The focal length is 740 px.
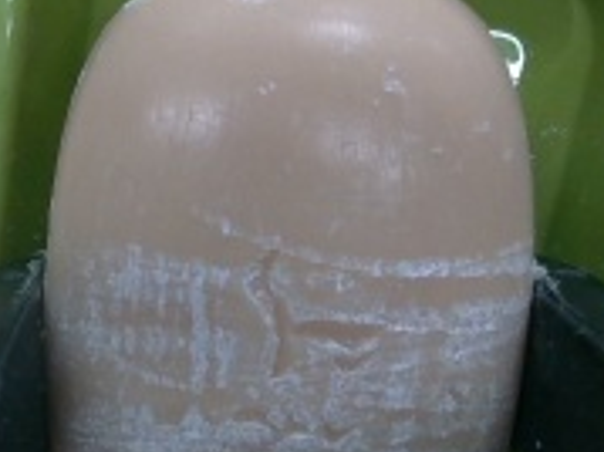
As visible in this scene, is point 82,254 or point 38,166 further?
point 38,166

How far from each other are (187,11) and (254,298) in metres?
0.029

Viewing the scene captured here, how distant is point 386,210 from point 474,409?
25mm

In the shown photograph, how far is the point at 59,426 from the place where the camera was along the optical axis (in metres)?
0.079

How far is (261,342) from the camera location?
0.072m

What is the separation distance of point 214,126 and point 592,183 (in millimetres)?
66

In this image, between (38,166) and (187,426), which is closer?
(187,426)

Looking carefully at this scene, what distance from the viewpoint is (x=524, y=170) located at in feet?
0.275

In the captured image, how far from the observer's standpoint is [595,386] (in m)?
0.077

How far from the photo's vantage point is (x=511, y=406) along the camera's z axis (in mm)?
87

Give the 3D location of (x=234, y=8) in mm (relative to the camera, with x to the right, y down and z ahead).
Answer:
(-7, -21, 71)

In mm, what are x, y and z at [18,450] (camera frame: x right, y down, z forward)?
(-29, 23, 70)

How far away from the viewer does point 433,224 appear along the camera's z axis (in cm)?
7.5

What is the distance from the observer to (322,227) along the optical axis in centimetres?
7.1

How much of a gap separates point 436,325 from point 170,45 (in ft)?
0.127

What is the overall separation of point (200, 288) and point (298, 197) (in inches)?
0.51

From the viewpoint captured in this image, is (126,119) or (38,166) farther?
(38,166)

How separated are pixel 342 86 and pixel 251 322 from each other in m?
0.024

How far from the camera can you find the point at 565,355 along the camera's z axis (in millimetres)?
82

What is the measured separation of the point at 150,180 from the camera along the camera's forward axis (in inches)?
2.75

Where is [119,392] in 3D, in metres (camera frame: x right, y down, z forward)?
(-0.019, 0.017, 0.074)
